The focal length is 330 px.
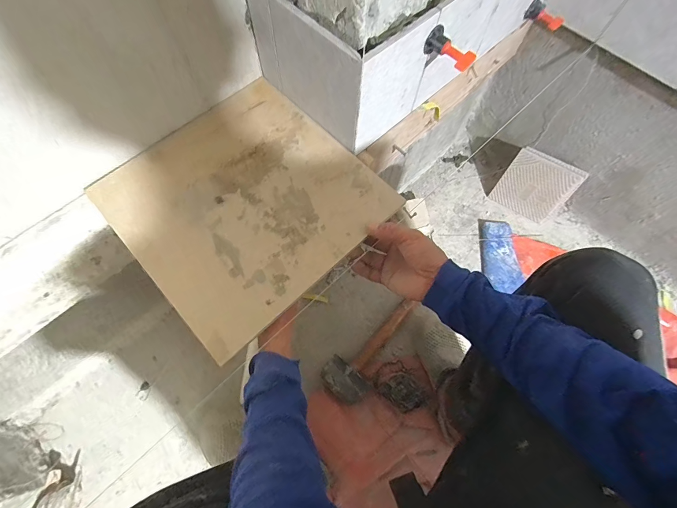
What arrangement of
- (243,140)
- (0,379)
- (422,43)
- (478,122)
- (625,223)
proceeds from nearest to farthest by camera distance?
(422,43), (243,140), (0,379), (625,223), (478,122)

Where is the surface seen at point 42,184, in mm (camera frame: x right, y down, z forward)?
(-358, -83, 403)

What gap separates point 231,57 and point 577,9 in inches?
22.93

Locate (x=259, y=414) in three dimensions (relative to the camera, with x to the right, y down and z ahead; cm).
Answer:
(-8.0, 16.3, 33.7)

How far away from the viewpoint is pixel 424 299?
38.9cm

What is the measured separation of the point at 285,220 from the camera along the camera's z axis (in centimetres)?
42.1

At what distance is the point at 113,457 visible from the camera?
2.213 feet

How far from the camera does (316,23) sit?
35.0cm

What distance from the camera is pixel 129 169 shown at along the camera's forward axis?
44.7 cm

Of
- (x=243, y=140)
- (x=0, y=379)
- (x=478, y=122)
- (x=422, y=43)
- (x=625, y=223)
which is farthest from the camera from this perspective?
(x=478, y=122)

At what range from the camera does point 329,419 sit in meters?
0.678

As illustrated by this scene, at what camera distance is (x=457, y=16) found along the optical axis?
40.3cm

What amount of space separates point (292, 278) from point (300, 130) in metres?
0.216

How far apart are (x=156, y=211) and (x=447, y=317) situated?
1.241 ft

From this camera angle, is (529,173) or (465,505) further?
(529,173)

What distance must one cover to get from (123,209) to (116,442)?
547 mm

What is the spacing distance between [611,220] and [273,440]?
2.859ft

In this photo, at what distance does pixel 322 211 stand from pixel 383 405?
468mm

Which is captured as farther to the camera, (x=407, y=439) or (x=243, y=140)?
(x=407, y=439)

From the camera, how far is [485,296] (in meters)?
0.356

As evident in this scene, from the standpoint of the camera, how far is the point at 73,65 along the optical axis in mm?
338

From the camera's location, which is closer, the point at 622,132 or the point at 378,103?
the point at 378,103

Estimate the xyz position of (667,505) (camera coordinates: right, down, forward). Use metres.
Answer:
(0.243, 0.186, 0.247)
